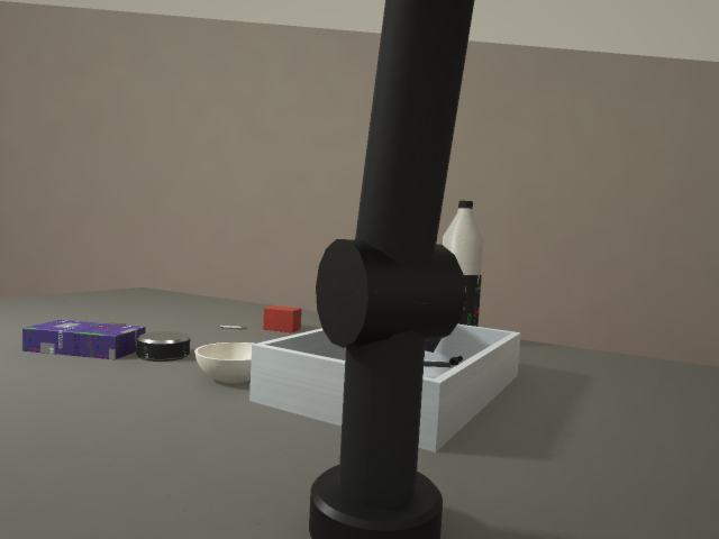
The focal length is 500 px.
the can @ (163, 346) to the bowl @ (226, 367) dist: 7.3 in
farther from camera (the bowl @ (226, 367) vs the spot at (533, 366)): the spot at (533, 366)
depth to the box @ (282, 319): 44.5 in
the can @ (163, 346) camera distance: 32.5 in
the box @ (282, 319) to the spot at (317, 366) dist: 21.1 in
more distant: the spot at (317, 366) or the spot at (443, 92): the spot at (317, 366)
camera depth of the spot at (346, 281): 13.5 in
